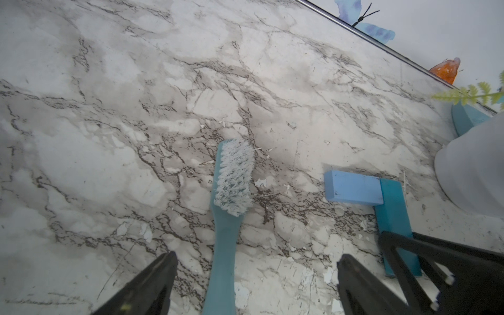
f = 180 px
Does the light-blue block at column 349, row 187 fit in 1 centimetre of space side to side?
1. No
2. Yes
1
